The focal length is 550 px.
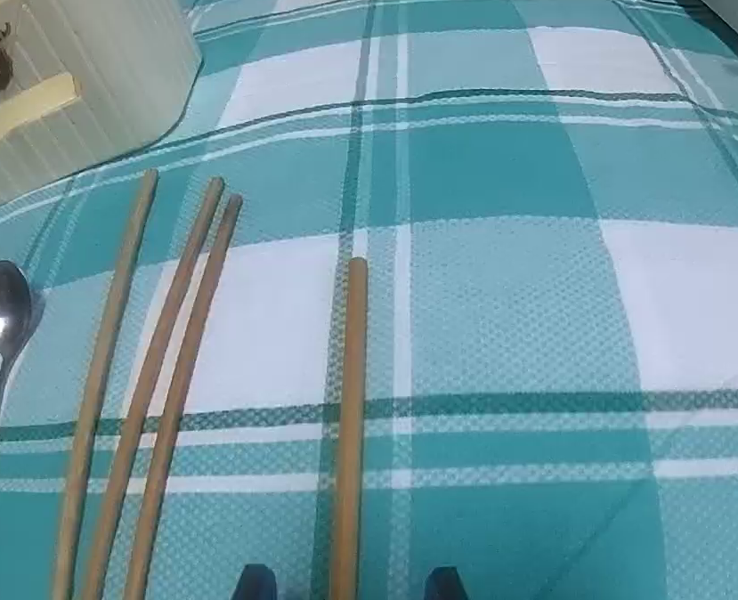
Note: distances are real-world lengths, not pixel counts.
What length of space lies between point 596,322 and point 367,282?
80 millimetres

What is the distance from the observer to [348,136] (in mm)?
255

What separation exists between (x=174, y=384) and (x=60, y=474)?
5.6 centimetres

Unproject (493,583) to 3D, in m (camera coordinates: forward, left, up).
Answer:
(0.126, -0.034, -0.072)

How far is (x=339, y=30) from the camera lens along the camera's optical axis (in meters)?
0.339

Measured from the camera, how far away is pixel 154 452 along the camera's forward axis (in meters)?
0.163

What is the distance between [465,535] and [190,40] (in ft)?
1.138

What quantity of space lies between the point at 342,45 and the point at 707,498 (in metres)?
0.310

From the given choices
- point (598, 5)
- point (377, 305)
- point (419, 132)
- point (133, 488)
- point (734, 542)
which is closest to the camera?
point (734, 542)

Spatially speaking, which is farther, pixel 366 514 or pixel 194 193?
pixel 194 193

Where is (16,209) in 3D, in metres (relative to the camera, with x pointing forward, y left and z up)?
(0.291, 0.216, 0.070)

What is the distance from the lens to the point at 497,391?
0.527 feet

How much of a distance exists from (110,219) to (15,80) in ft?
0.340

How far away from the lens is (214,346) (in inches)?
7.49

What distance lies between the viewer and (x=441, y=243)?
7.94 inches

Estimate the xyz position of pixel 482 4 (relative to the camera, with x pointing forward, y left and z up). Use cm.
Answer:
(33.8, -7.8, 21.1)

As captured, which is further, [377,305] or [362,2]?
[362,2]

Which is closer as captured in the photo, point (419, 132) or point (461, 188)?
point (461, 188)

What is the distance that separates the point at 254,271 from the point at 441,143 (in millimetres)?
102

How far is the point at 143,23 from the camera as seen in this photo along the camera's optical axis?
259mm

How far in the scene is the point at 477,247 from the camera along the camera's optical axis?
0.649 ft

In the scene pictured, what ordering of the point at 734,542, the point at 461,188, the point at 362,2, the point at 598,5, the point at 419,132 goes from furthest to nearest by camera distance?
the point at 362,2
the point at 598,5
the point at 419,132
the point at 461,188
the point at 734,542

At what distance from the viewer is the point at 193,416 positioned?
17.4 centimetres
